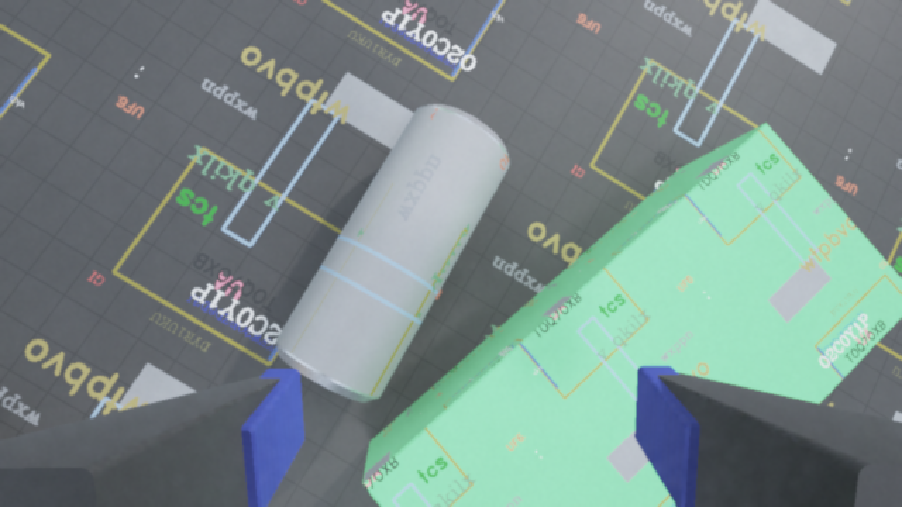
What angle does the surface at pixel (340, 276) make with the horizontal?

About 33 degrees.

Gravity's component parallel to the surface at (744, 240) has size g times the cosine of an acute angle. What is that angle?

About 90 degrees.

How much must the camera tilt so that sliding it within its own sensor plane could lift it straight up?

About 80 degrees.

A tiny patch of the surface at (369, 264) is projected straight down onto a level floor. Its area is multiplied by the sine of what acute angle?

About 77 degrees.

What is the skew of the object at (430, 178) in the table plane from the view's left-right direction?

About 61 degrees.

